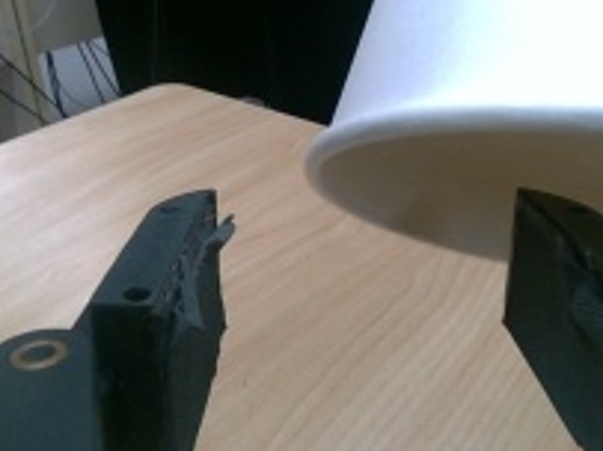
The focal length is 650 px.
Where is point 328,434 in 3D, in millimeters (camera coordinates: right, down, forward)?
(10, 82, 255)

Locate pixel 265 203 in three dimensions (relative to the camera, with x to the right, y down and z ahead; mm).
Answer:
(-22, -14, 405)

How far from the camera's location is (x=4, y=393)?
63mm

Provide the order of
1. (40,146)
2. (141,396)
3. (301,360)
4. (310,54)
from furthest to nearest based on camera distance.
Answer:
(310,54)
(40,146)
(301,360)
(141,396)

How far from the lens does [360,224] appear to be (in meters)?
0.382

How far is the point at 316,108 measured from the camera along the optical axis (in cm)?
144.6

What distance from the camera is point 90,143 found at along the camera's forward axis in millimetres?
486

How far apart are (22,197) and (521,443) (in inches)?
13.07

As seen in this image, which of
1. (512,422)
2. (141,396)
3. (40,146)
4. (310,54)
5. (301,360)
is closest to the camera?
(141,396)

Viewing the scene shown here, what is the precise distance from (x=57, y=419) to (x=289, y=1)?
1.384 metres

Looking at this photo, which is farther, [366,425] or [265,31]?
[265,31]

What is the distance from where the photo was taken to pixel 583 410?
0.267 ft

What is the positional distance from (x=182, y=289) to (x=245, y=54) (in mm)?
1498

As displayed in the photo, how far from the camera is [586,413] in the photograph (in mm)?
81

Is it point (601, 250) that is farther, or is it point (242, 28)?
point (242, 28)

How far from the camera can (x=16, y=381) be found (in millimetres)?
64

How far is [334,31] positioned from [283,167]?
945 mm

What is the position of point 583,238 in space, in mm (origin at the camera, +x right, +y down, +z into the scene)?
(37, 2, 84)

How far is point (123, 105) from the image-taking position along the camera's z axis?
550 millimetres

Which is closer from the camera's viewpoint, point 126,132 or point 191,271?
point 191,271

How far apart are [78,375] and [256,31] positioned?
4.808 ft

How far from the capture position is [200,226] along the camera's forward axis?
0.313 ft
